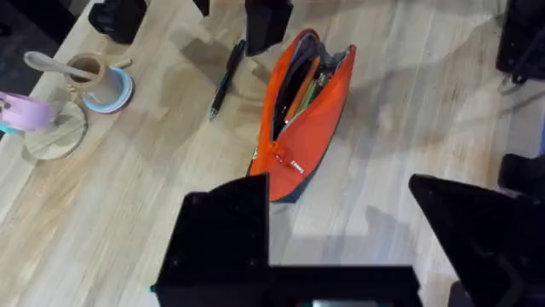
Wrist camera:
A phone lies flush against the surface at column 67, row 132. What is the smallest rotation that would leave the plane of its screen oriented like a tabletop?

4 deg

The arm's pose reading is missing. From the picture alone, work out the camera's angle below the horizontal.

70 deg

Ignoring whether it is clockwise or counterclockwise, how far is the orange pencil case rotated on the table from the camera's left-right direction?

75 deg

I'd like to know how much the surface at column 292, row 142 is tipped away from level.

49 deg

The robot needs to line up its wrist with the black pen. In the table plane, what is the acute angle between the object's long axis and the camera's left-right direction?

71 deg

